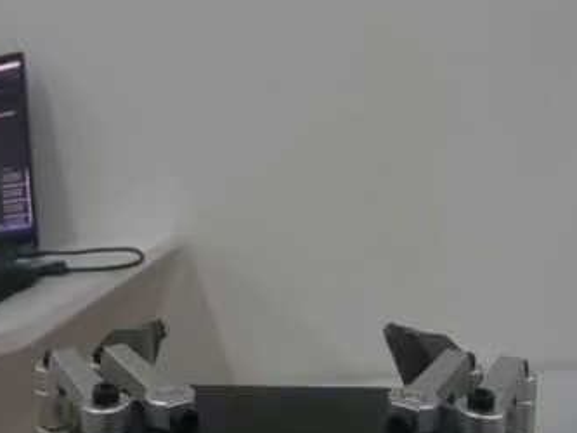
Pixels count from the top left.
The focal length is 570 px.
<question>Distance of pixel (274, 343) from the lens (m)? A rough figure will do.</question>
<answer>Approximately 0.71 m.</answer>
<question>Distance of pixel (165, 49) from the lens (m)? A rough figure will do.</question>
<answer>Approximately 0.68 m.</answer>
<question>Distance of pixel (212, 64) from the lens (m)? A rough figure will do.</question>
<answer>Approximately 0.68 m.</answer>
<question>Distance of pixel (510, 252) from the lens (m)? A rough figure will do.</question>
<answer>Approximately 0.66 m.</answer>
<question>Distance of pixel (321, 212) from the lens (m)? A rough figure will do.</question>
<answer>Approximately 0.68 m.</answer>
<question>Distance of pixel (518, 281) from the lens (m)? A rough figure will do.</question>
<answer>Approximately 0.66 m.</answer>
